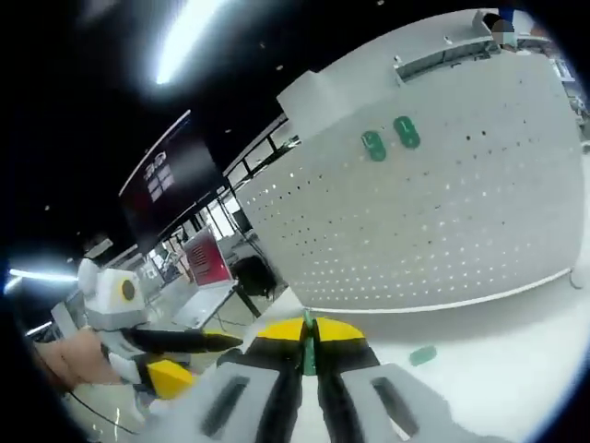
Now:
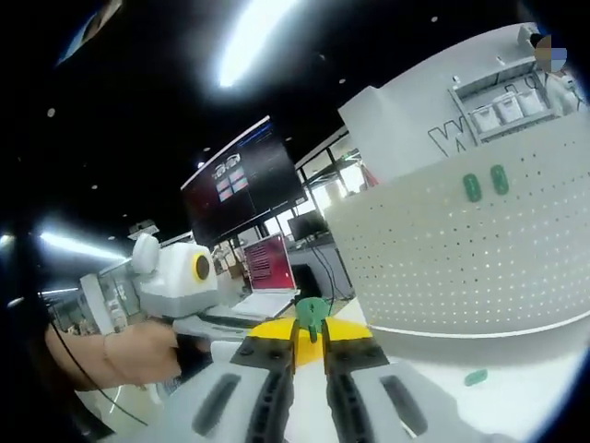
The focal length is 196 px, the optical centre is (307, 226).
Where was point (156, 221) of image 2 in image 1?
[108, 233]
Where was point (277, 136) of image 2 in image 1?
[197, 129]
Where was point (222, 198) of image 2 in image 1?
[154, 199]
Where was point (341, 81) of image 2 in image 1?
[279, 68]
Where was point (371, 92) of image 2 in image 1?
[309, 77]
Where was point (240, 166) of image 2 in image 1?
[166, 164]
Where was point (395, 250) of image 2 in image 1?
[305, 225]
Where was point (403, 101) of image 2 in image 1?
[342, 84]
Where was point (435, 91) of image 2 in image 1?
[376, 72]
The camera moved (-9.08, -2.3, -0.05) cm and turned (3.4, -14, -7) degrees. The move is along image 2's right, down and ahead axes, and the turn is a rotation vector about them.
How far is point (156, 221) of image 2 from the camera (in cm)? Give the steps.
Match in image 1: (108, 233)
Lens distortion: too large to triangulate
Depth ≈ 409.6 cm
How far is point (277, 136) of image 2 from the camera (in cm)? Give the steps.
Match in image 1: (197, 129)
Lens distortion: too large to triangulate
Depth ≈ 63.2 cm
